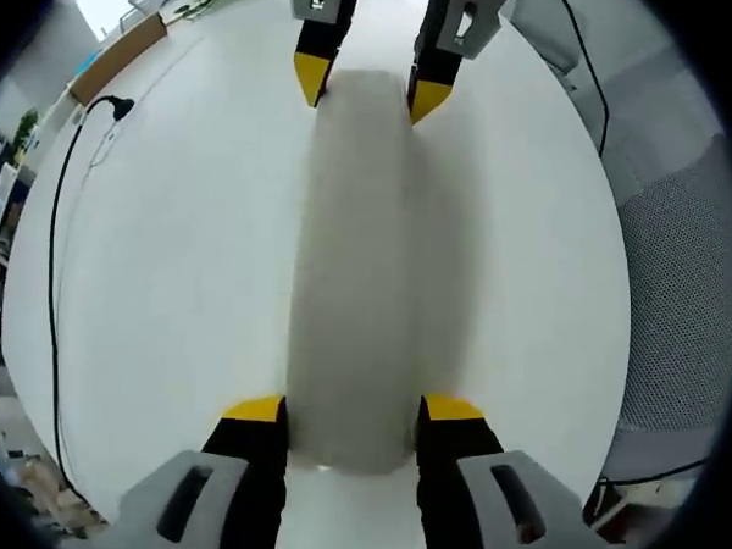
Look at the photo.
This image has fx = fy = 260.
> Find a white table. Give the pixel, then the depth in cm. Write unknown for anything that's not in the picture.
(165, 289), 12.8 centimeters
